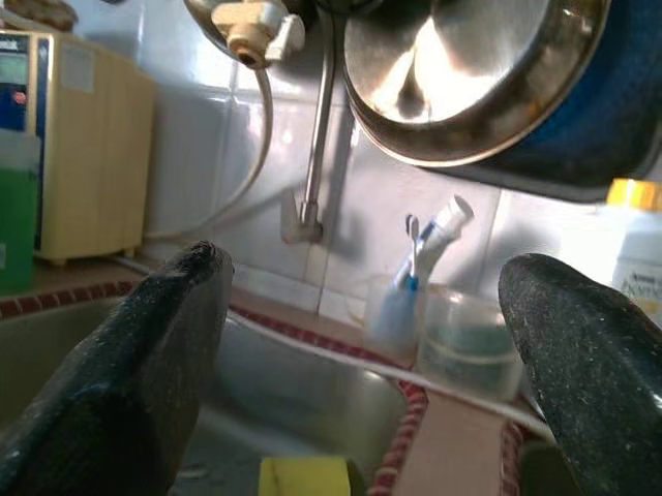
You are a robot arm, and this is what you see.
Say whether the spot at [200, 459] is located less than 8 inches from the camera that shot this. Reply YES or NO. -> NO.
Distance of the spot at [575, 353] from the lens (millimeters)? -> The depth is 74 millimeters.
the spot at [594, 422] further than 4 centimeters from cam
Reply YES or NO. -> YES.
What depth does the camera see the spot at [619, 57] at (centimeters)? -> The spot at [619, 57] sits about 37.0 centimeters away.
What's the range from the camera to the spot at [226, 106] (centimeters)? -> It's about 60.3 centimeters away.
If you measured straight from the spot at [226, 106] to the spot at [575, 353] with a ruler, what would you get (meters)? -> Looks like 0.605 meters.
